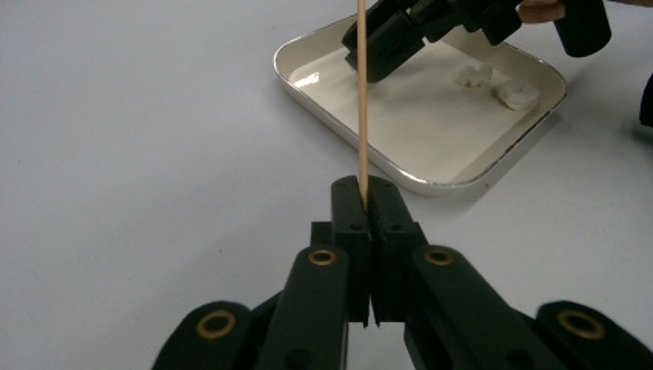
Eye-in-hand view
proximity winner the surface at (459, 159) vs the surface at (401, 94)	surface at (459, 159)
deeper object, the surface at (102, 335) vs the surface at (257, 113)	surface at (257, 113)
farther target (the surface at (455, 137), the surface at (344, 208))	surface at (455, 137)
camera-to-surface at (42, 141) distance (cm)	18.8
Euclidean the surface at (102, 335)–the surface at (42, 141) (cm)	12.6
